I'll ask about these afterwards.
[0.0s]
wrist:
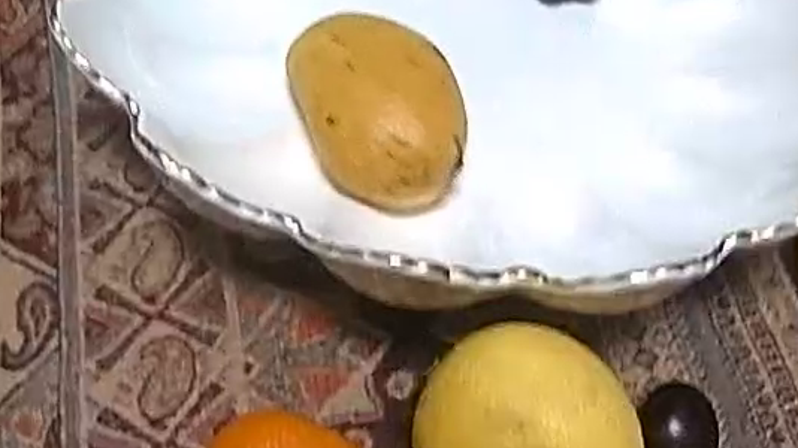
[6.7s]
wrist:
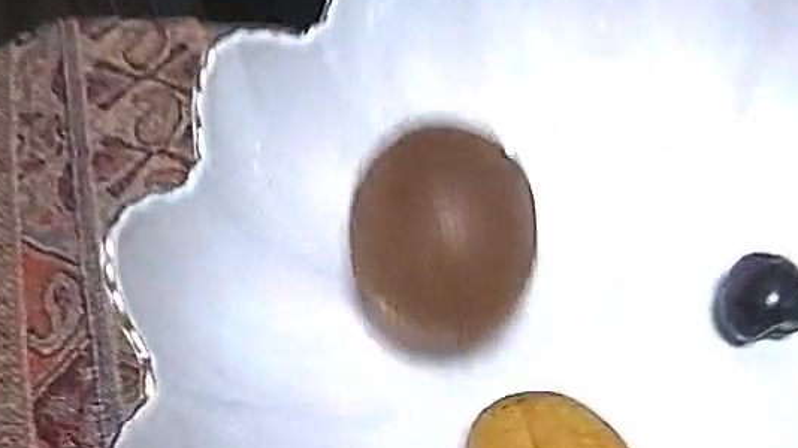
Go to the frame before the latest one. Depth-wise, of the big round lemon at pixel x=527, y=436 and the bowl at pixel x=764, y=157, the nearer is the big round lemon.
